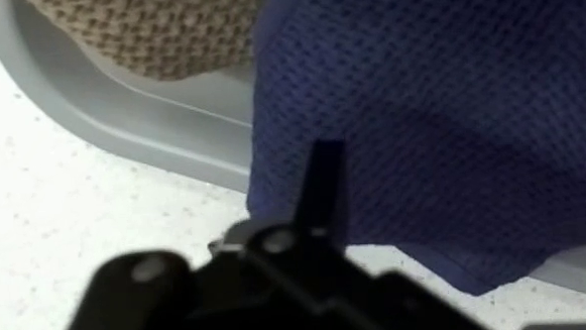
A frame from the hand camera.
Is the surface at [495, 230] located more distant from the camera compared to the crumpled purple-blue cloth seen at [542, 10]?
Yes

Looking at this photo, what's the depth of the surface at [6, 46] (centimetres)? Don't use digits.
Twenty-seven centimetres

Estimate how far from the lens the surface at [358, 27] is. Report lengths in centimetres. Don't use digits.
Eighteen centimetres

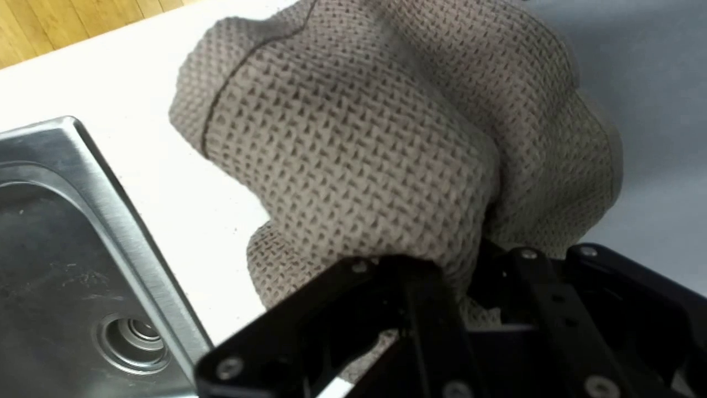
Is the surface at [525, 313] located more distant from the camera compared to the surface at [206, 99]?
No

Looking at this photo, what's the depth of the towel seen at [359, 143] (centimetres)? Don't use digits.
Thirteen centimetres

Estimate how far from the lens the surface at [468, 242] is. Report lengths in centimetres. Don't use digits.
Thirteen centimetres

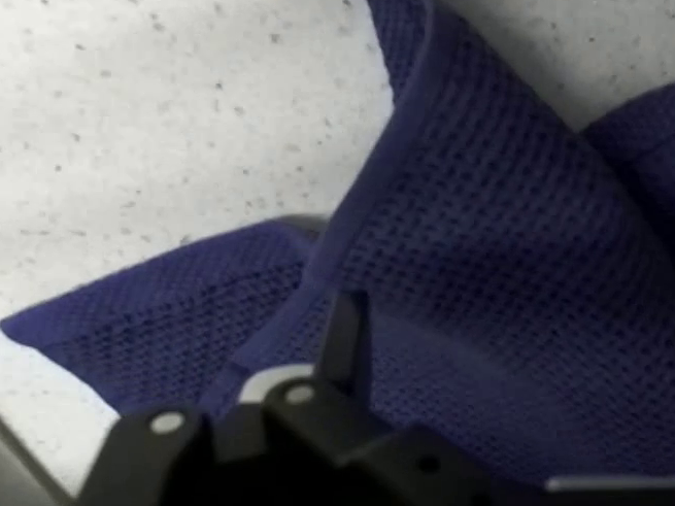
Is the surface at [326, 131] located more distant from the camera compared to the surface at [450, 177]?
Yes

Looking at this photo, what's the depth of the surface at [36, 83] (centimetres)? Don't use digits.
Twenty-one centimetres

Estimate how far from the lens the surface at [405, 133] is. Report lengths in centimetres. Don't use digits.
Sixteen centimetres

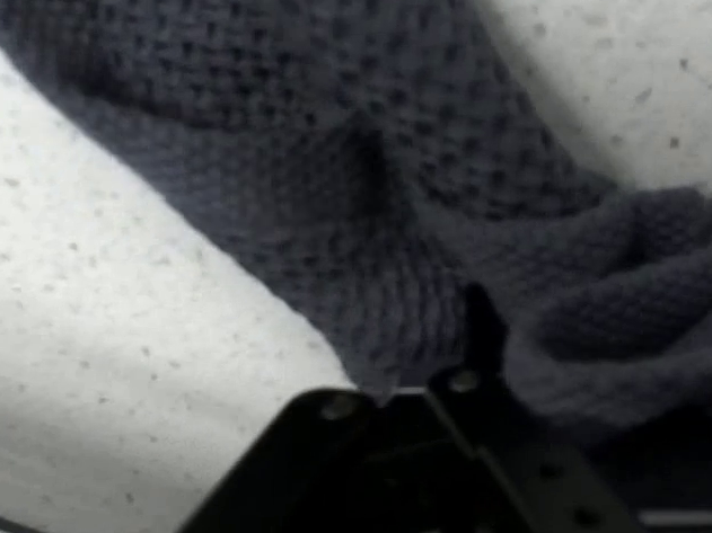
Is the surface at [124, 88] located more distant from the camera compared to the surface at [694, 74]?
Yes

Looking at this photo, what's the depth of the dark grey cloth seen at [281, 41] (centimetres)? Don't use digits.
Fifteen centimetres

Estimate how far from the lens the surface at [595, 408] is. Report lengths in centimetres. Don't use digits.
Eleven centimetres

